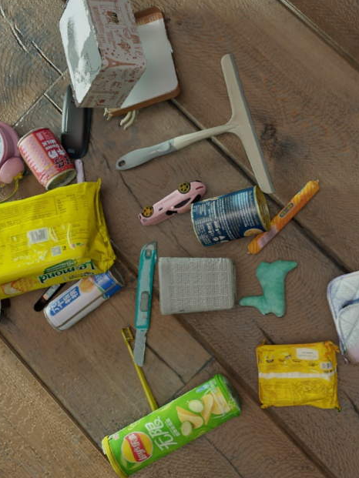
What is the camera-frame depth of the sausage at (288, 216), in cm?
113.4
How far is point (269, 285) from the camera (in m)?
1.11
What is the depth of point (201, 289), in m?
1.08
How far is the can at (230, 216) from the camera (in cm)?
111.9
